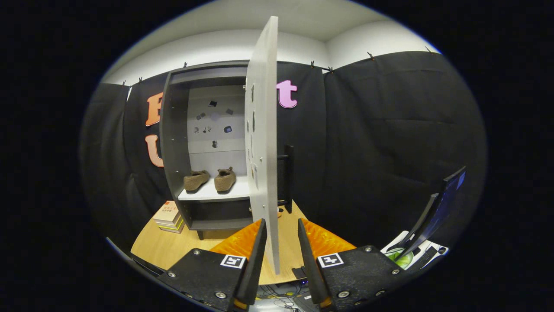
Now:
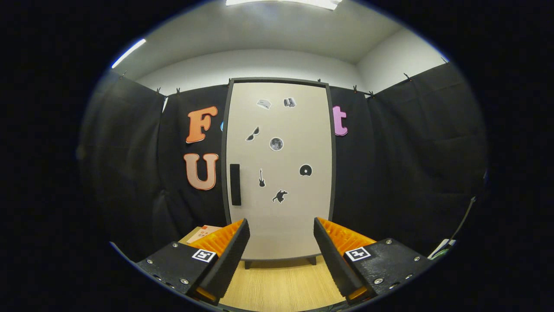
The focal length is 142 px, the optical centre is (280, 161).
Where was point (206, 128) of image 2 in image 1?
[161, 110]
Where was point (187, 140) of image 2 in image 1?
[146, 123]
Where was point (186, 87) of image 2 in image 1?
[148, 74]
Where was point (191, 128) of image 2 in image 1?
[150, 111]
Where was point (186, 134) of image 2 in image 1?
[145, 118]
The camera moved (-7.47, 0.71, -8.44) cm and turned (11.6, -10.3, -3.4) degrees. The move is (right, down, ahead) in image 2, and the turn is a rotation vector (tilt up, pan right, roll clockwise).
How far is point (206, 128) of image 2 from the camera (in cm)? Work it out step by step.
Same point in image 1: (161, 110)
Lens distortion: too large to triangulate
Depth by eye ≈ 96.0 cm
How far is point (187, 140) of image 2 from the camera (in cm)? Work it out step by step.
Same point in image 1: (146, 123)
Lens distortion: too large to triangulate
Depth by eye ≈ 95.4 cm
